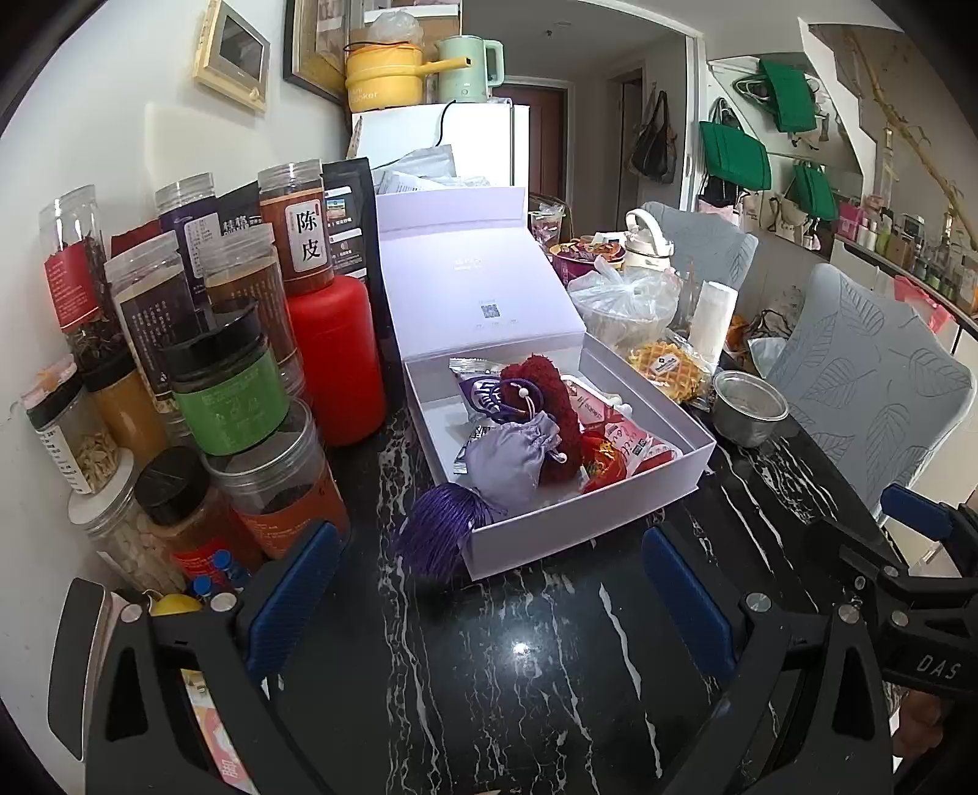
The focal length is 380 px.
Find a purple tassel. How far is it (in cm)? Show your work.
Position in the image: (437, 532)
Edges: (409, 515), (462, 548)
Apparent span = sqrt((462 - 409)**2 + (548 - 515)**2) = 62 px
True span ~ 3.7 cm
Distance = focal length * true span / apparent span = 380 * 3.7 / 62 = 22.7 cm
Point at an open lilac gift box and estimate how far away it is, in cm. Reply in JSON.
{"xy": [587, 514], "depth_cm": 25.3}
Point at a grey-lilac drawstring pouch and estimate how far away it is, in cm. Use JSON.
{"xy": [511, 456], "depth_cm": 25.8}
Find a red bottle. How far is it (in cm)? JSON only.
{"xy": [334, 355], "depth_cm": 30.1}
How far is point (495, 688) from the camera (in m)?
0.185
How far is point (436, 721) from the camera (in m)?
0.166
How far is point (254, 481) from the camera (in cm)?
18.8
